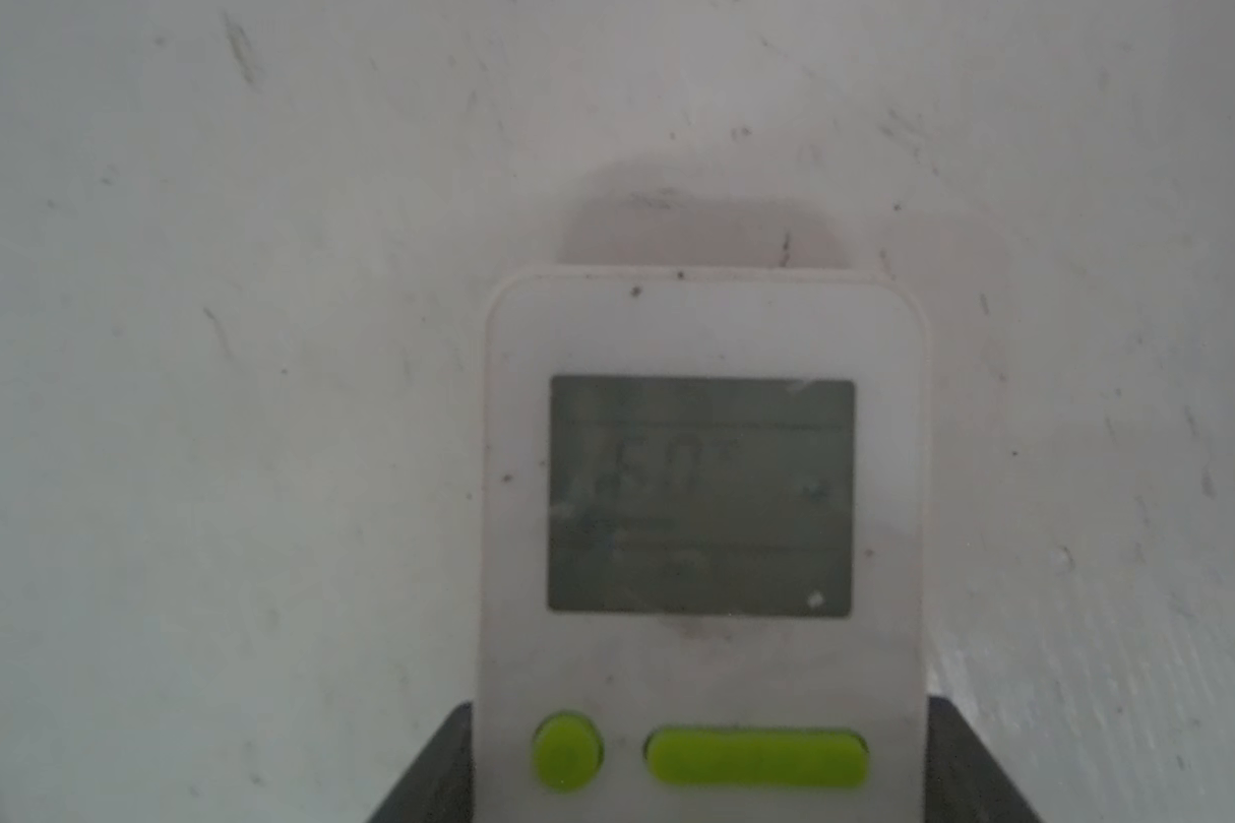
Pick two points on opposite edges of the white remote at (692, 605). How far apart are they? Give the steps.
Real size ≈ 5.0 cm
Edge pixels: (483, 603), (920, 609)
Size in pixels = √((920 − 483)² + (609 − 603)²) = 437 px
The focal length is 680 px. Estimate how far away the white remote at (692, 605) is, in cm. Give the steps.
Distance from the camera = focal length × real size ÷ size in pixels = 680 × 5.0 ÷ 437 = 7.8 cm
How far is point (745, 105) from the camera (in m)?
0.10
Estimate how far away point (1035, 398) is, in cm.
9.8
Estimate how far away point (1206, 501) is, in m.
0.10
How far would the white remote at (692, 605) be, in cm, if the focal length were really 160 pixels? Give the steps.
Distance from the camera = focal length × real size ÷ size in pixels = 160 × 5.0 ÷ 437 = 1.8 cm
